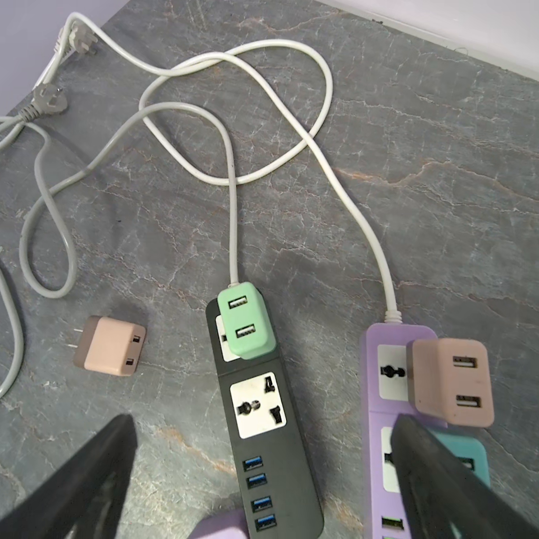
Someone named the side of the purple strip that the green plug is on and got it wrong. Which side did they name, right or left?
right
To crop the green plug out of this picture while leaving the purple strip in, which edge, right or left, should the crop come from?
left
